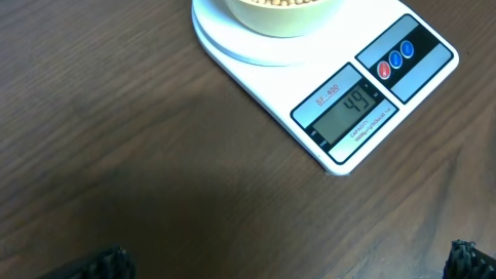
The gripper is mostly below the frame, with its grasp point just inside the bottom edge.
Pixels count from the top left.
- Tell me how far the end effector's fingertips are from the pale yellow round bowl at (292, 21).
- approximately 17.5 cm
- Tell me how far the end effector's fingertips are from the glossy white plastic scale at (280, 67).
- approximately 19.1 cm
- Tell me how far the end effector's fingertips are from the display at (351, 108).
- approximately 17.7 cm
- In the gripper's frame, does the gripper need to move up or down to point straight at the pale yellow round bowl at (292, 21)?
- up
